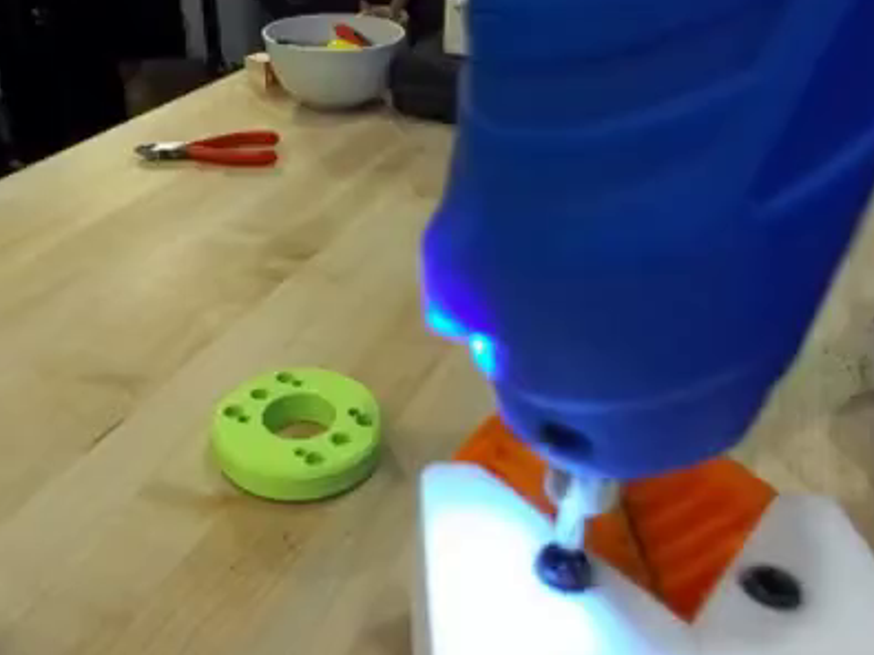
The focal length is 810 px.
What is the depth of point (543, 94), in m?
0.075
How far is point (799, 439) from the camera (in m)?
0.441
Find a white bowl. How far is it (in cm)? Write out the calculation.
Position in the image: (333, 78)
Edges: (271, 60), (390, 60)
Size in the image = 390 − 271 = 119 px
Physical size ≈ 12.4 cm
Distance = focal length × physical size / size in the image = 810 × 12.4 / 119 = 84.4 cm
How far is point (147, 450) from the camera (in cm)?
42.6
